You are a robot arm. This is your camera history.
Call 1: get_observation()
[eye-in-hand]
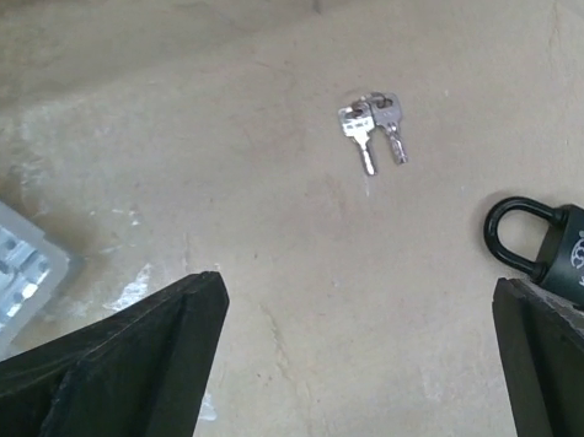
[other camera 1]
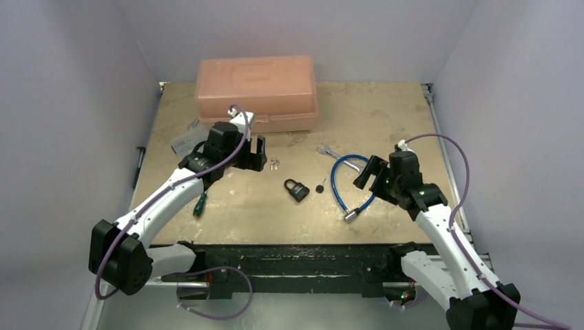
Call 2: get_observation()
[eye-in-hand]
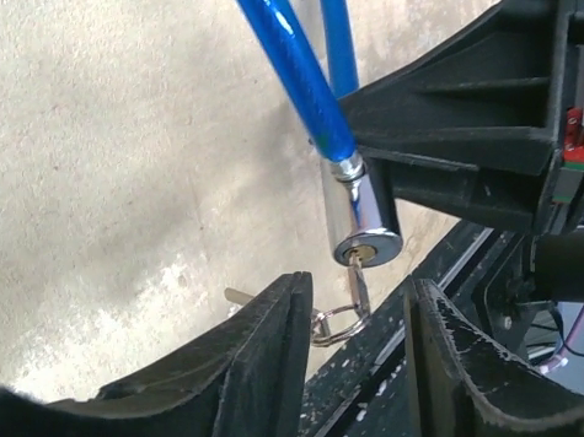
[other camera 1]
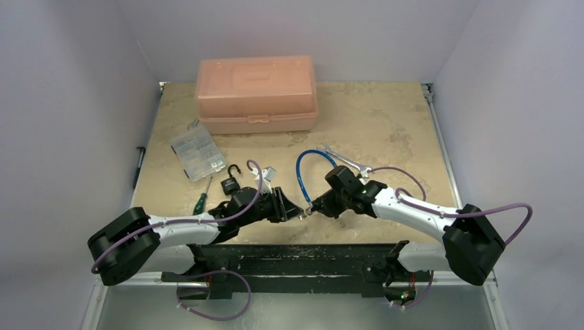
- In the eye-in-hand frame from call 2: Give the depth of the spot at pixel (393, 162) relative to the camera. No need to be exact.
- Close to 0.20 m.
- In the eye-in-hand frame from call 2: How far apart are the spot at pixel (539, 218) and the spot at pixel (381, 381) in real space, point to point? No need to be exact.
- Roughly 0.15 m in a straight line.
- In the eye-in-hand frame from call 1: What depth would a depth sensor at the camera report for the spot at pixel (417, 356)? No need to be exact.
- The spot at pixel (417, 356) sits about 0.30 m away.
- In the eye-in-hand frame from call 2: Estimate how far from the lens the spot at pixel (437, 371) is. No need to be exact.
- Close to 0.08 m.
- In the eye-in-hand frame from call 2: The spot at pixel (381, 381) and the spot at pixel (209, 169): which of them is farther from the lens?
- The spot at pixel (381, 381) is further.
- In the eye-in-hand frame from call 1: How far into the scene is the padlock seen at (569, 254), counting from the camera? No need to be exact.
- Its depth is about 0.28 m.
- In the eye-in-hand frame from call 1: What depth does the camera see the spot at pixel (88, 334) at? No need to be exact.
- About 0.10 m.
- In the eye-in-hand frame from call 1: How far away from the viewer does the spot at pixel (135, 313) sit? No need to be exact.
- Around 0.11 m.
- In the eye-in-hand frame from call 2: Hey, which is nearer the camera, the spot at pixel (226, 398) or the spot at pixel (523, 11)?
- The spot at pixel (226, 398), by the look of it.
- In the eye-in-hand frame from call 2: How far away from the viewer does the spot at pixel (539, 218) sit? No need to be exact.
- Depth: 0.19 m.
